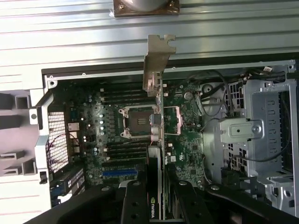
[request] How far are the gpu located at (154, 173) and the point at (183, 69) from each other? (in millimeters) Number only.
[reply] 193
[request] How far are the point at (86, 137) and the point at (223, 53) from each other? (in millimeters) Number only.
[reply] 388
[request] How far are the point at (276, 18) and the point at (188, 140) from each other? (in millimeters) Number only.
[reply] 376
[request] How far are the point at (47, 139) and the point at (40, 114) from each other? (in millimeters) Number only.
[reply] 43
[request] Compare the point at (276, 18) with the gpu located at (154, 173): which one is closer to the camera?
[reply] gpu located at (154, 173)
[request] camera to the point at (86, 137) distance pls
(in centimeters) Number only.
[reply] 43
